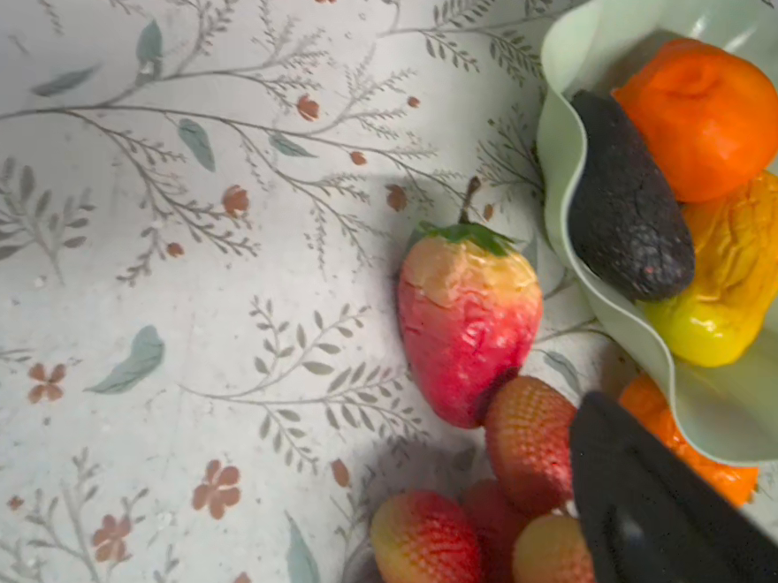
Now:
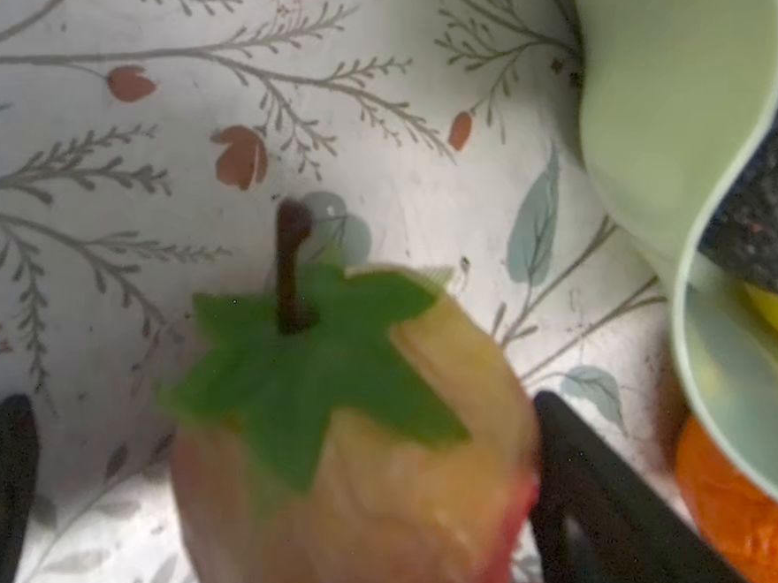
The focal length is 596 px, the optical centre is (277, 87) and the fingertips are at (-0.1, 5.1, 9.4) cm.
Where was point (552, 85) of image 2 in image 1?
[531, 202]
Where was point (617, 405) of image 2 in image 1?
[576, 380]
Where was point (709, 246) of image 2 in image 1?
[601, 265]
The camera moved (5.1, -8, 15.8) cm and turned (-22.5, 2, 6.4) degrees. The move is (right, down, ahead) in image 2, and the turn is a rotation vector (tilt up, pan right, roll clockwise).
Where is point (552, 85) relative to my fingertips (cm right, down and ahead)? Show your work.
Same point in image 1: (531, 202)
Lens distortion: small, but non-square pixels can throw off triangulation
Estimated depth ≈ 14.4 cm
Right of the camera = (x - centre x) × depth / focal length = (552 - 277) × 14.4 / 596 = 6.6 cm
Down from the camera = (y - centre y) × depth / focal length = (85 - 87) × 14.4 / 596 = 0.0 cm
From the fingertips = (right, down, depth) - fingertips = (6.6, 0.0, 14.4) - (-0.1, 5.1, 9.4) = (6.7, -5.1, 5.0) cm
Between the fingers? no
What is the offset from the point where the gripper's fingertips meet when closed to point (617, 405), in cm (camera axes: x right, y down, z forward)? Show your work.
Same point in image 1: (576, 380)
Lens distortion: small
Corrected for the turn = (576, 380) rotated by (22.5, -2, -6.4) degrees = (540, 94)
Parallax in y = 94 - 405 = -311 px
Pixels from centre = 94 - 87 = 7 px
Depth = (focal length × move down - pixels from centre × move ahead) / parallax = (596 × (-8) - 7 × 15.8) / (-311) = (-4768 - 110.6) / (-311) = -4878.6 / (-311) = 15.7 cm
Right of the camera ≈ 9.0 cm
Down from the camera ≈ 7.8 cm
From the fingertips = (right, down, depth) - fingertips = (9.0, 7.8, 15.7) - (-0.1, 5.1, 9.4) = (9.1, 2.7, 6.3) cm
Between the fingers? no
